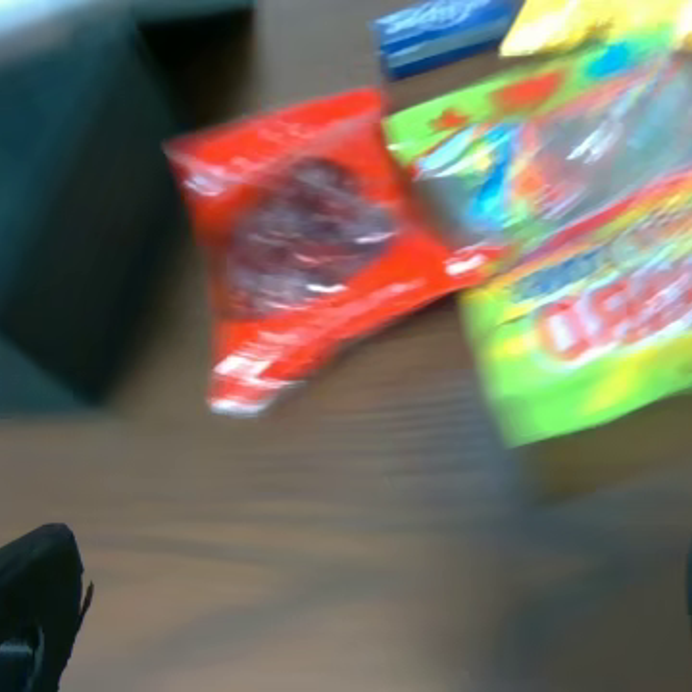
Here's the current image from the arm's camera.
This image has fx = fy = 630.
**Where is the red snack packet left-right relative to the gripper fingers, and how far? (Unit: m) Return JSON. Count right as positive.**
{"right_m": -0.018}

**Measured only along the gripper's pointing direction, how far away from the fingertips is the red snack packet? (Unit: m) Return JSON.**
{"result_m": 0.164}

